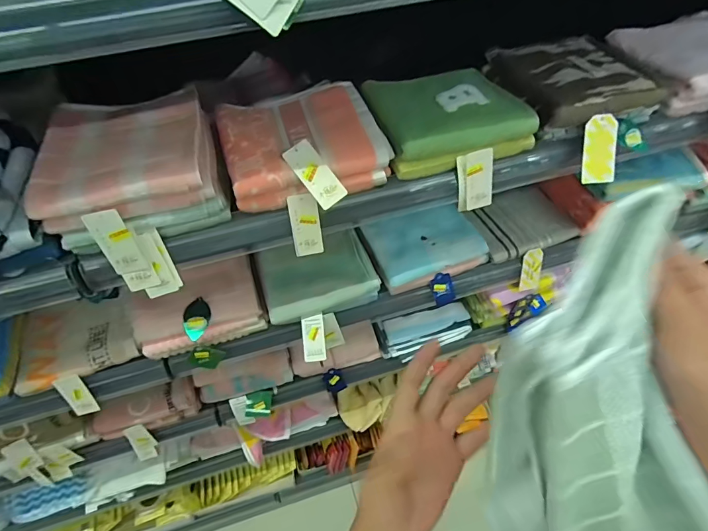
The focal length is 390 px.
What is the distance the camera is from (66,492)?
0.994 meters

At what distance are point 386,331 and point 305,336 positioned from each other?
241 mm

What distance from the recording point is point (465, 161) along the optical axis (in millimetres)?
490

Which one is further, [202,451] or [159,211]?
[202,451]

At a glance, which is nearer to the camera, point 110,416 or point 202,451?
point 110,416

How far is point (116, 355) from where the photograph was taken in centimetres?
61.7

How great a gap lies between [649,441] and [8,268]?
2.014 feet

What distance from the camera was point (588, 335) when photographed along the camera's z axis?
0.538 feet

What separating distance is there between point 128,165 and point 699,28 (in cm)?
80.0

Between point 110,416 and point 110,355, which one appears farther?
point 110,416

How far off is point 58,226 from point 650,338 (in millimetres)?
531

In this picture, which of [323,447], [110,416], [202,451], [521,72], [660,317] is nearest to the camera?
[660,317]

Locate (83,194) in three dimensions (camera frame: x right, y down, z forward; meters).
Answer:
(-0.273, -0.071, 0.393)

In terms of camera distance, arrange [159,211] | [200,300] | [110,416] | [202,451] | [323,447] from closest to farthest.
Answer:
1. [159,211]
2. [200,300]
3. [110,416]
4. [202,451]
5. [323,447]

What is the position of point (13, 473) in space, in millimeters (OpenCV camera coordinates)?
(-657, 400, 752)

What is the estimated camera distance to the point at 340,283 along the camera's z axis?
2.151 feet

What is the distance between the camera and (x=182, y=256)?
18.49 inches

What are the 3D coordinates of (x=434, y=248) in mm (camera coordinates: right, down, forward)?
(141, -30, 685)

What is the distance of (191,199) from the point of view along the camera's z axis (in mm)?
425

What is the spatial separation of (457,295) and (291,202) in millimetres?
400

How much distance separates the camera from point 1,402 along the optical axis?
23.48 inches

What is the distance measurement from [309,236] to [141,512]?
1260 mm

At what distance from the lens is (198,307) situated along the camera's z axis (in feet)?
1.953
